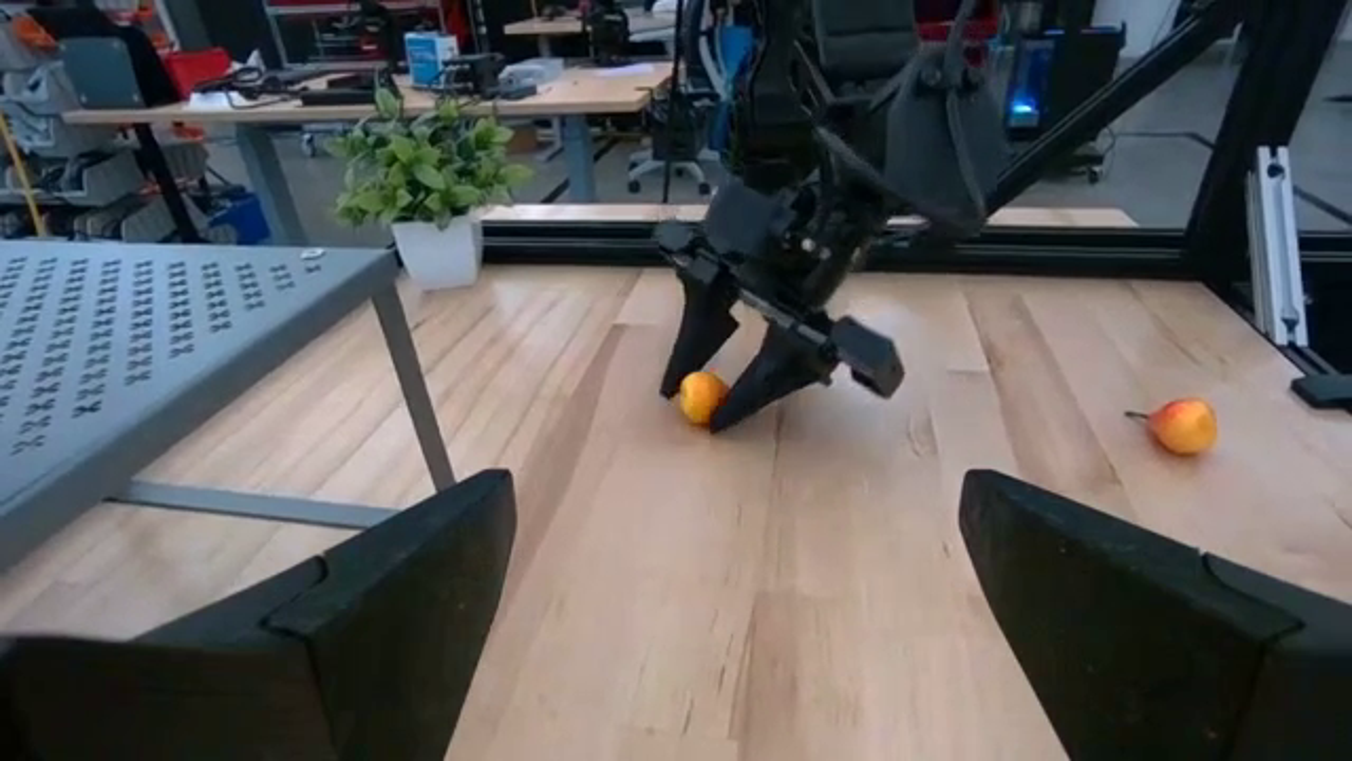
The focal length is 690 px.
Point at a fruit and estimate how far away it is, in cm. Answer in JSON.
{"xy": [1179, 423], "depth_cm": 37.2}
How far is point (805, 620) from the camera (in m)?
0.300
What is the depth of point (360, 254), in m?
0.275
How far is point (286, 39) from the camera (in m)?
4.310
